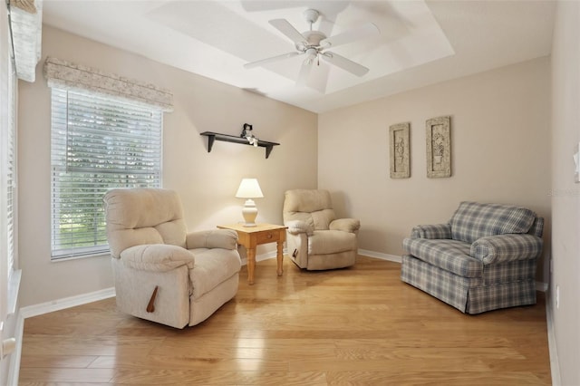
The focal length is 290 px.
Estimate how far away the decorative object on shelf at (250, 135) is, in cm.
379.7
